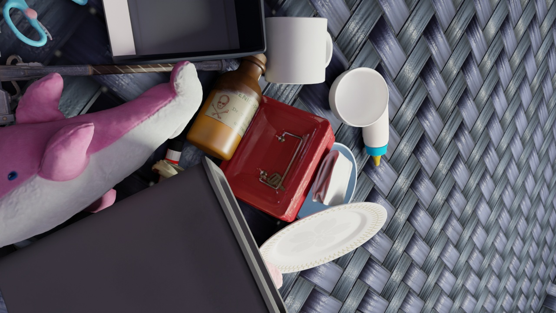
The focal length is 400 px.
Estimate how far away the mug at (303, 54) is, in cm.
60.1
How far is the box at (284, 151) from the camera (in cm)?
58.1
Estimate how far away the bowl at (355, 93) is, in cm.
71.4
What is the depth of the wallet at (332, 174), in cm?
62.1
